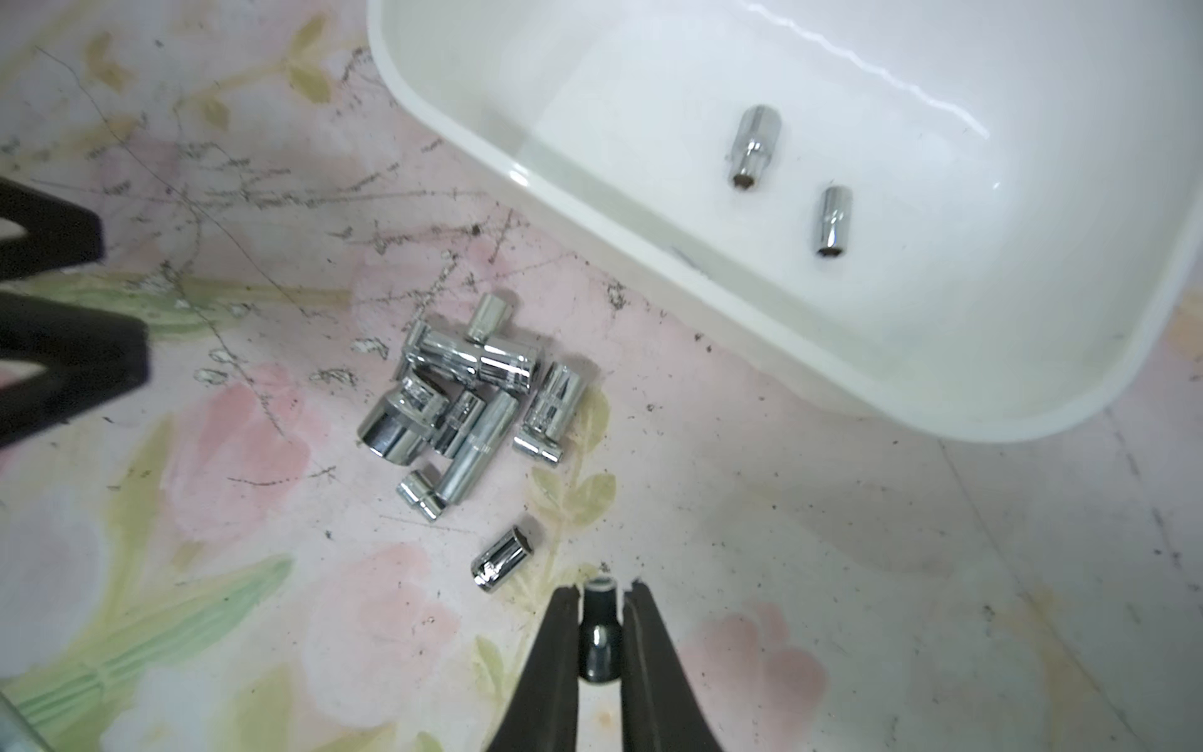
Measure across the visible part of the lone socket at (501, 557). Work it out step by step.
Real span ≈ 2.6 cm
Edge pixels: (476, 583), (524, 535)
Span in the image = sqrt((524 - 476)^2 + (583 - 535)^2) = 68 px
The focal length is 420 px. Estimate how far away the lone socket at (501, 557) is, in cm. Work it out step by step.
Distance from the camera = focal length * real span / span in the image = 420 * 2.6 / 68 = 16.1 cm
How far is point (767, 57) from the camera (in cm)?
19.6
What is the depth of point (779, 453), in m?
0.171
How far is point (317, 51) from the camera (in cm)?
21.5
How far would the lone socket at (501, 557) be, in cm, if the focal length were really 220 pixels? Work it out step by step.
Distance from the camera = focal length * real span / span in the image = 220 * 2.6 / 68 = 8.4 cm
